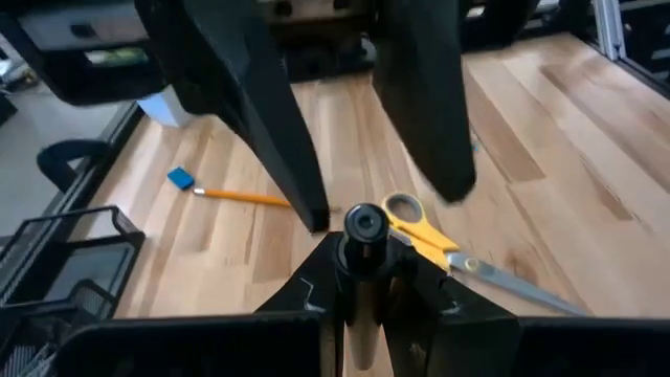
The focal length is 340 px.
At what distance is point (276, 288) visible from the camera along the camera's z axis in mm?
304

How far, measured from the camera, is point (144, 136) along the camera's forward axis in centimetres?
52.9

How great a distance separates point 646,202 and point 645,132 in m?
0.108

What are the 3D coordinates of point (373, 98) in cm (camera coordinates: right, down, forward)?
(5.3, -13.4, 49.5)

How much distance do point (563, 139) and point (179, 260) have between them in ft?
1.421

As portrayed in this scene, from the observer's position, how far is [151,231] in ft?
1.244

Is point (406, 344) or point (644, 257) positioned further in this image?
point (644, 257)

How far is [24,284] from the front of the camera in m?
0.331

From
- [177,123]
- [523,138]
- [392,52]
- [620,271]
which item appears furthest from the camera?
[177,123]

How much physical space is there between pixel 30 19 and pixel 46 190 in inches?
95.79

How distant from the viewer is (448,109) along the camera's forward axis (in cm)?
8.5

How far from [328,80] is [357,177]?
24.2 cm

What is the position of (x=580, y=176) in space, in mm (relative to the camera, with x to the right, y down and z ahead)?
(243, -15, 335)

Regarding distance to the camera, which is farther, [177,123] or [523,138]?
[177,123]

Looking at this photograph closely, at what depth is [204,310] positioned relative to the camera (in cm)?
30.0

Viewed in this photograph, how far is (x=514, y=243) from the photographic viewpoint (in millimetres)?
296

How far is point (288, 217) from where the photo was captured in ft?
1.184

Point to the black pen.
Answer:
[364, 226]
